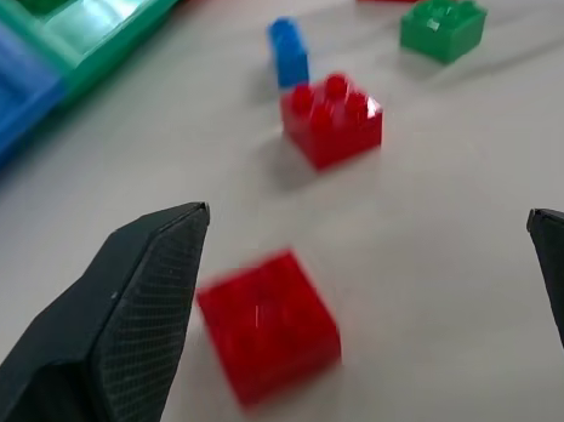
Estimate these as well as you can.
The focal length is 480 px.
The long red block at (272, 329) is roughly 3.0cm across.
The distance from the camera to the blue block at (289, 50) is 22.9cm.
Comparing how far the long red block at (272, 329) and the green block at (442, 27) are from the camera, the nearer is the long red block.
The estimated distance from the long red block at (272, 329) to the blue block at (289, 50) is 14.5cm.
